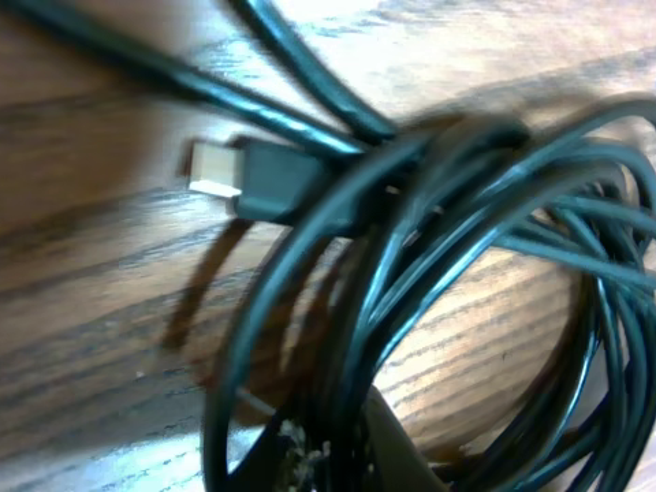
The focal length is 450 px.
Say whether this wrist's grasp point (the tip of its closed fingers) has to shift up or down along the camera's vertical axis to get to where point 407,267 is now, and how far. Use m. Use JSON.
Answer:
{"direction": "up", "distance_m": 0.030}

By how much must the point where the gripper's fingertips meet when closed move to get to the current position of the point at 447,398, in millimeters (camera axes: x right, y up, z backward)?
(30, -7, -22)

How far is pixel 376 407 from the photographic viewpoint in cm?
7.9

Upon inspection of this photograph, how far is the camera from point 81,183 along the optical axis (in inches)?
2.43

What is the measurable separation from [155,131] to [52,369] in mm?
41

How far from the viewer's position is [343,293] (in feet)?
0.280

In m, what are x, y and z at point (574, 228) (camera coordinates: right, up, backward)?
(0.058, 0.004, -0.102)

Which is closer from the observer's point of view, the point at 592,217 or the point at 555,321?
the point at 592,217

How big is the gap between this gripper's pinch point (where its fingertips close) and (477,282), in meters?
0.043

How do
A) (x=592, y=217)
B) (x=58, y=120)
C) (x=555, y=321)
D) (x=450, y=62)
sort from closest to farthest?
(x=58, y=120) < (x=450, y=62) < (x=592, y=217) < (x=555, y=321)

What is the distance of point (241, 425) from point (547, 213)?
0.082 metres

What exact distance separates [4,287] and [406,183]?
2.50 inches

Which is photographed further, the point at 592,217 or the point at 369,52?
the point at 592,217

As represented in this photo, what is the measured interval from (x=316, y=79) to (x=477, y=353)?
82 millimetres

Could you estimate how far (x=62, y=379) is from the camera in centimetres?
7.1

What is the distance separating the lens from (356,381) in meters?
0.082

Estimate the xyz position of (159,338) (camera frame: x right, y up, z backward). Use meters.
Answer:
(-0.028, -0.016, -0.076)

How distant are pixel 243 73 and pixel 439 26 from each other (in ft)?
0.114

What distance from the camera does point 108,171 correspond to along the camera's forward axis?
0.062 m

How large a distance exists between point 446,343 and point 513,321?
0.071 feet

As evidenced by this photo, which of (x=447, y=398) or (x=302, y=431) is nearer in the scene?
(x=302, y=431)

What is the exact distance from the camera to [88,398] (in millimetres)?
74

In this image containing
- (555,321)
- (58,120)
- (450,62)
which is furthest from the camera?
(555,321)

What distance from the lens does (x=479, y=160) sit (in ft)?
0.267

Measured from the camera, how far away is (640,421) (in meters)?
0.147

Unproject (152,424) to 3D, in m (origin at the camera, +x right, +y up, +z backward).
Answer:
(-0.032, -0.033, -0.082)

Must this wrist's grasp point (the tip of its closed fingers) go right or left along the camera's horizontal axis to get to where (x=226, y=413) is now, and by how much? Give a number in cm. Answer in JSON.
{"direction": "left", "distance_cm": 2.0}
